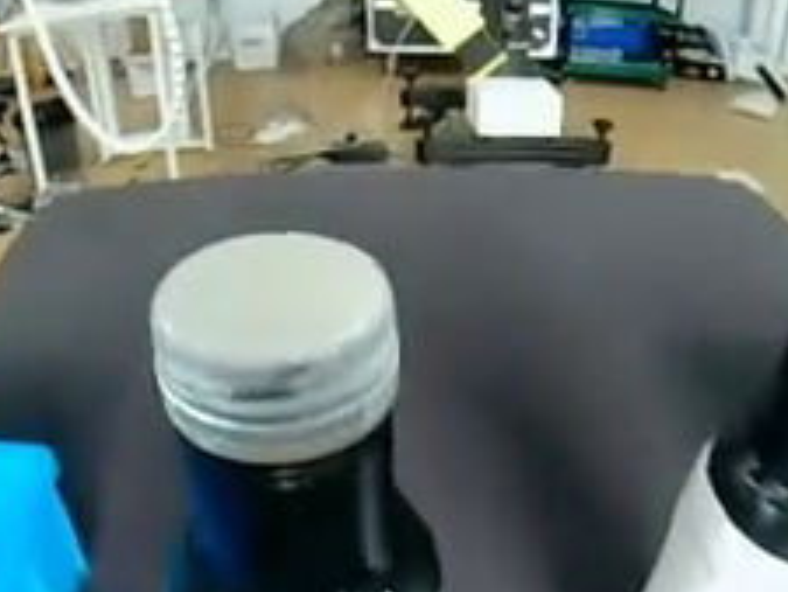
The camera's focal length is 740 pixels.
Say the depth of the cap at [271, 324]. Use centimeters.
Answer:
The range from the camera to the cap at [271, 324] is 10.7 centimeters.
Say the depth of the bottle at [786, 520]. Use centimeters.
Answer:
The range from the camera to the bottle at [786, 520] is 15.4 centimeters.
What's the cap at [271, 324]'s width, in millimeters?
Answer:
The cap at [271, 324] has a width of 37 millimeters.
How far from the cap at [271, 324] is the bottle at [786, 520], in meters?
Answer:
Taking depth into account, the bottle at [786, 520] and the cap at [271, 324] are 0.129 meters apart.
